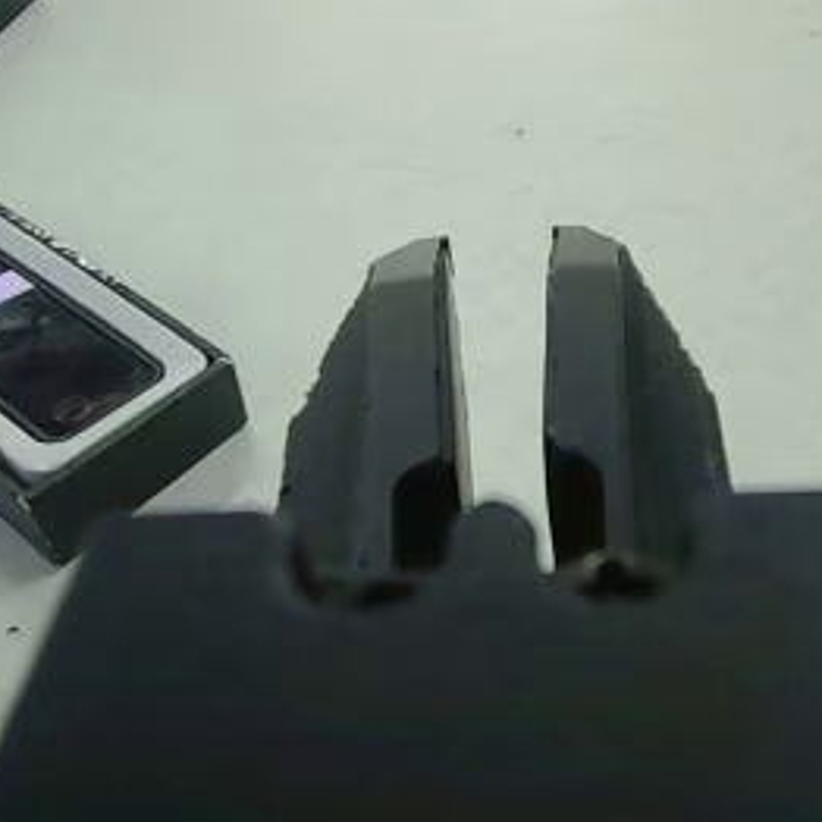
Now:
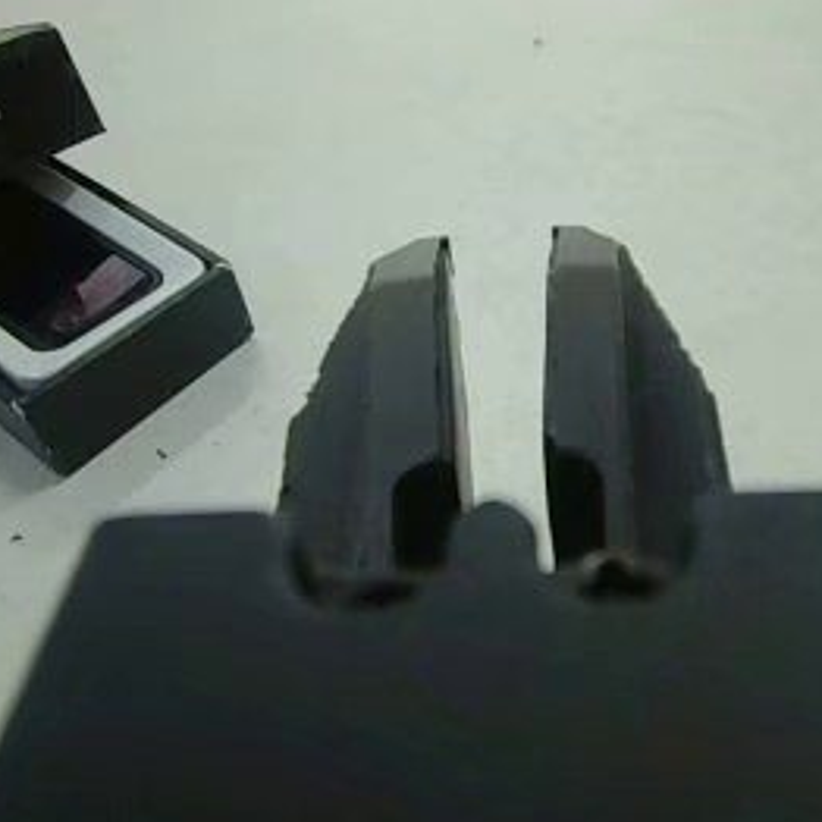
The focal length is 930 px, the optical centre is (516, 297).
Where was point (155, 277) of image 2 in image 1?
[157, 370]
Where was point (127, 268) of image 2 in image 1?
[129, 359]
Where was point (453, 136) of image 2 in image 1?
[439, 224]
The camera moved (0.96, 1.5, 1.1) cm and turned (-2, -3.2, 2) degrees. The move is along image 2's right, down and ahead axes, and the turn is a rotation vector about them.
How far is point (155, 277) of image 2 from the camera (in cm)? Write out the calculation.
In image 1: (157, 370)
Lens distortion: small
Corrected for the turn = (157, 370) rotated by (2, 3.2, -2) degrees = (218, 348)
Shift in y = 348 - 277 = 71 px
Pixels from centre = 348 - 297 = 51 px
Depth = (focal length * move down - pixels from centre * move ahead) / shift = (930 * 1.5 - 51 * 1.1) / 71 = (1395 - 56.1) / 71 = 1338.9 / 71 = 18.9 cm
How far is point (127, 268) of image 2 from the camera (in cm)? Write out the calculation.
In image 1: (129, 359)
Lens distortion: small
Corrected for the turn = (129, 359) rotated by (2, 3.2, -2) degrees = (191, 338)
Shift in y = 338 - 268 = 70 px
Pixels from centre = 338 - 297 = 41 px
Depth = (focal length * move down - pixels from centre * move ahead) / shift = (930 * 1.5 - 41 * 1.1) / 70 = (1395 - 45.1) / 70 = 1349.9 / 70 = 19.3 cm
